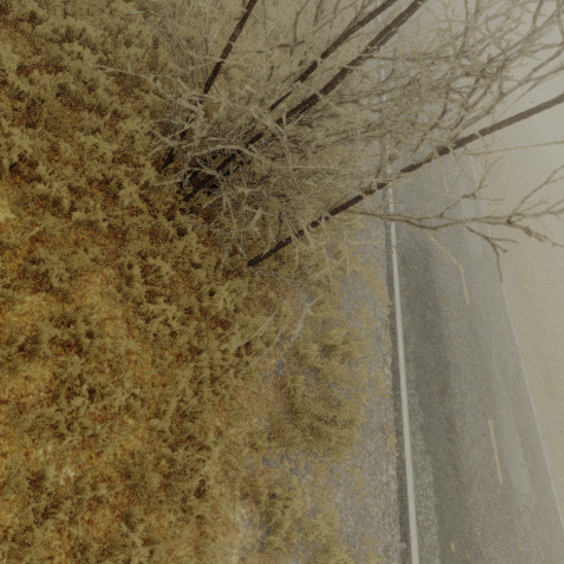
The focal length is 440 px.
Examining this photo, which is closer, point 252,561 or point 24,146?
point 24,146

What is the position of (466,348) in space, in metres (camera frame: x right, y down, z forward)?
(5.13, 1.76, 12.94)

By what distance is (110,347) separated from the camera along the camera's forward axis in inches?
233

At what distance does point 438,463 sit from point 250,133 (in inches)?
313

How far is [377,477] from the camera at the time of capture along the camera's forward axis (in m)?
8.80

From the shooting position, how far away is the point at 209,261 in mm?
7488

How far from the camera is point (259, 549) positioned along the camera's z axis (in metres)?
6.59

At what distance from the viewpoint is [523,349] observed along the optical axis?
672 inches

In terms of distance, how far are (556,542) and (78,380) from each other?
13.1 meters

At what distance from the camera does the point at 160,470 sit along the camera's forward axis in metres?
6.07

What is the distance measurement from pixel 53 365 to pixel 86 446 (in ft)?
3.45

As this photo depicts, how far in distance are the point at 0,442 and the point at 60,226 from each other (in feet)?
8.71

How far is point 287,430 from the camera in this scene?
7040mm

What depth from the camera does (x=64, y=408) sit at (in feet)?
17.0

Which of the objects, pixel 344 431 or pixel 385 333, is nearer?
pixel 344 431

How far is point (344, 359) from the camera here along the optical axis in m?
9.32

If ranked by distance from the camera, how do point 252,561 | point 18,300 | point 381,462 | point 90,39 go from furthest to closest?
point 381,462
point 90,39
point 252,561
point 18,300

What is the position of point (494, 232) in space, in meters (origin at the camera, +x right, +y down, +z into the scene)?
(9.50, -2.37, 20.18)

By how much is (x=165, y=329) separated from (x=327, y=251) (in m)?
4.93

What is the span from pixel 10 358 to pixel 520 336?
17.4m

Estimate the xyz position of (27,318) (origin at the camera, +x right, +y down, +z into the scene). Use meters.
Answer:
(-3.15, 0.41, 5.44)

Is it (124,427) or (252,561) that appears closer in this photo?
(124,427)

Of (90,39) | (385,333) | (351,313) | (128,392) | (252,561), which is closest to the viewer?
(128,392)
